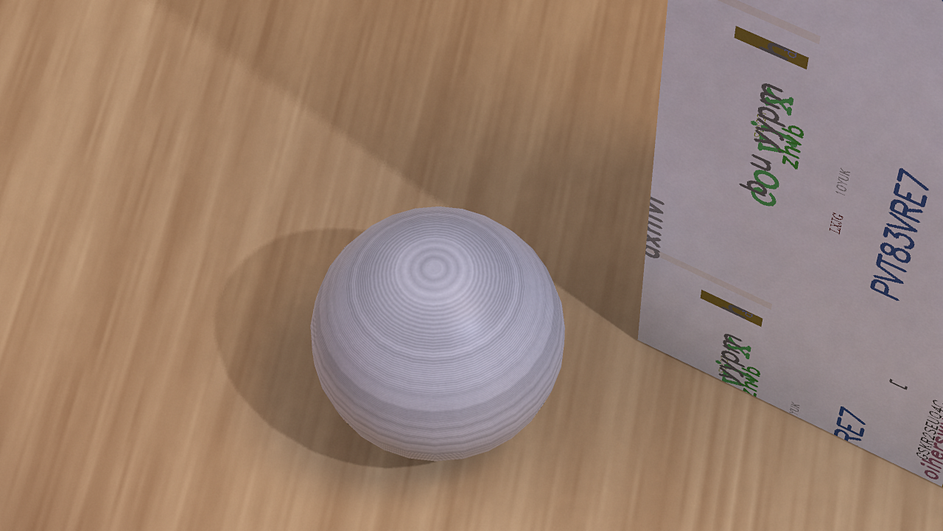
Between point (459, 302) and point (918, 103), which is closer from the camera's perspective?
point (918, 103)

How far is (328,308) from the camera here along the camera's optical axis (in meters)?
0.524

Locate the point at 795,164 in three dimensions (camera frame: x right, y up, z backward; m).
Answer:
(0.064, 0.020, -0.477)

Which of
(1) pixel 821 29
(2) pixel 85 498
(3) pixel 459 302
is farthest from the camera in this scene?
(2) pixel 85 498

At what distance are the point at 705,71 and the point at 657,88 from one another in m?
0.138

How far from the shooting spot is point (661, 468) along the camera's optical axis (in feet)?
1.810

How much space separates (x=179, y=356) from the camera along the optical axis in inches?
22.40

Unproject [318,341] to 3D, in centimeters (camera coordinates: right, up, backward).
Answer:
(-3.3, -1.7, -52.7)

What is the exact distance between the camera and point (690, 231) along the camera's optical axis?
0.518 m

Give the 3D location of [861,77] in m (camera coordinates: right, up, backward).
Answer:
(0.072, 0.035, -0.444)

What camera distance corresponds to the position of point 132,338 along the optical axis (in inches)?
22.51

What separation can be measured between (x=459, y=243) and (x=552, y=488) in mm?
67

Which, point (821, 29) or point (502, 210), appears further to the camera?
point (502, 210)

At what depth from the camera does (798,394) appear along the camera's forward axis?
21.61 inches

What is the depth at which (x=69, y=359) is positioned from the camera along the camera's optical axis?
1.867 ft

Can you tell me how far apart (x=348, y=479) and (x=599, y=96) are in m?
0.122

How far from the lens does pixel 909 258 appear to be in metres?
0.482

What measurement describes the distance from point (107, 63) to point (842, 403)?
20.7 cm

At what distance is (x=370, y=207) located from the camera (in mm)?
590

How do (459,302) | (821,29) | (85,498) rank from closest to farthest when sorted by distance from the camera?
(821,29) → (459,302) → (85,498)

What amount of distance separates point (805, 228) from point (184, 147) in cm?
17.7

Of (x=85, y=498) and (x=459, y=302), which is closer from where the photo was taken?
(x=459, y=302)

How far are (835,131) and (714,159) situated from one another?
0.036m
